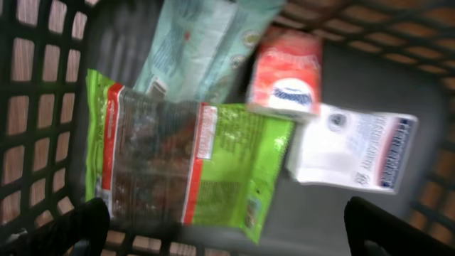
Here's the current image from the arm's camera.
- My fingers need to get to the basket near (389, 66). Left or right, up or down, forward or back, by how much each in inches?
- About 6.2in to the right, 1.1in up and 6.1in forward.
